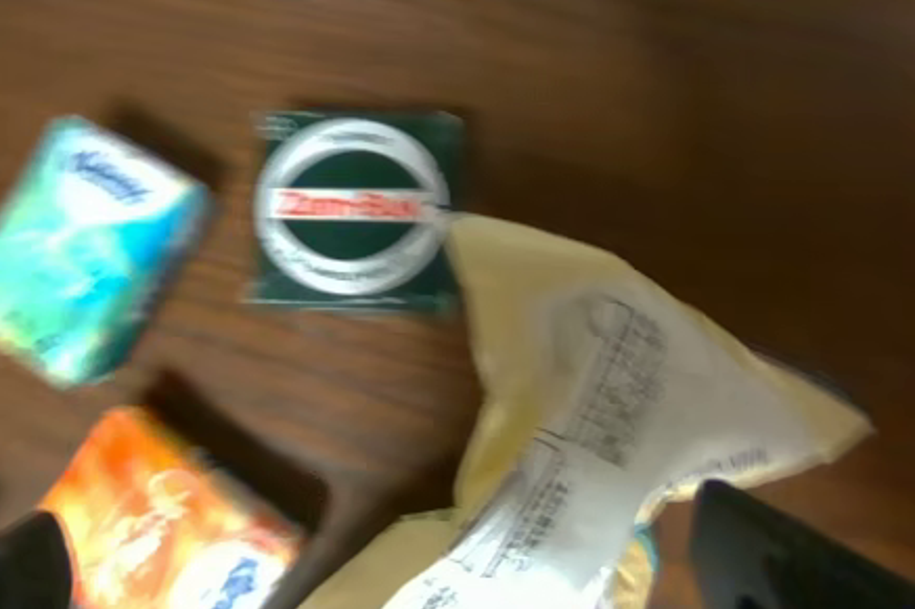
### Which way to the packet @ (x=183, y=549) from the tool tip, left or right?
Left!

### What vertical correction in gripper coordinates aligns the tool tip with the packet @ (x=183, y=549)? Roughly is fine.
3 in down.

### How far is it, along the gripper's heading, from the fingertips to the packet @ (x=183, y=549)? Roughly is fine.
Approx. 3 in.

